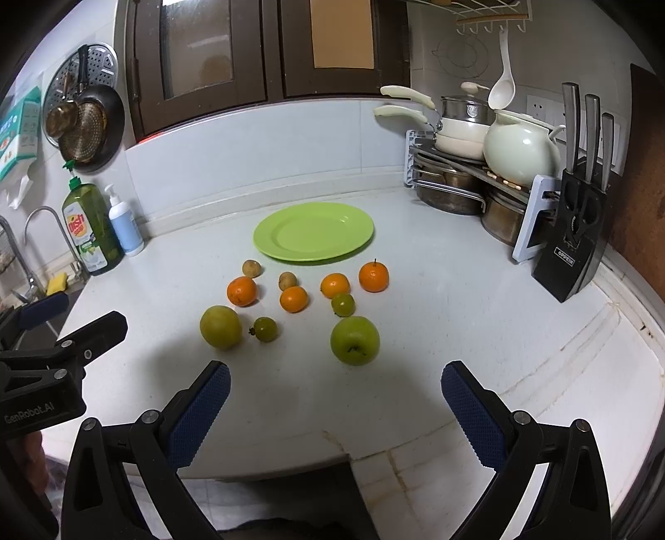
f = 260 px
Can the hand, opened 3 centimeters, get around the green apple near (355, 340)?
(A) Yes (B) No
(B) No

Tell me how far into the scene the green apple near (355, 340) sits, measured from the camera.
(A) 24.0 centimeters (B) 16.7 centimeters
(A) 24.0 centimeters

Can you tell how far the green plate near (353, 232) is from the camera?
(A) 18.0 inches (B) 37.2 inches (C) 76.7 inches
(A) 18.0 inches

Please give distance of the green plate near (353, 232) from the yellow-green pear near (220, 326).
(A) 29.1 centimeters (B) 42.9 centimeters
(A) 29.1 centimeters

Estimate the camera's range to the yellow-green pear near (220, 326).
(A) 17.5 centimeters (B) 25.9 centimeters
(B) 25.9 centimeters

